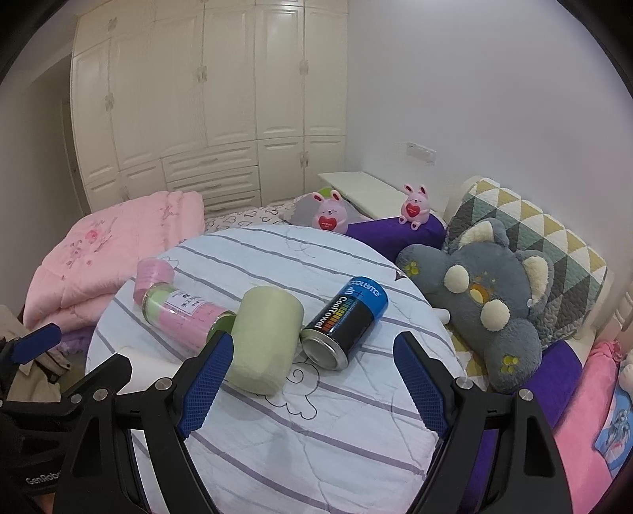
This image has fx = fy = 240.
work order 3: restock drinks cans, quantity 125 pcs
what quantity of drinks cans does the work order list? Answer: the work order lists 125 pcs.
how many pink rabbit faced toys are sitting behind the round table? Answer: two
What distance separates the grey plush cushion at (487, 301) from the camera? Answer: From the lens, the grey plush cushion at (487, 301) is about 0.577 m away.
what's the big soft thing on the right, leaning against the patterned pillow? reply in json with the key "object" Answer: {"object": "grey plush toy"}
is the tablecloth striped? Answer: yes, it is
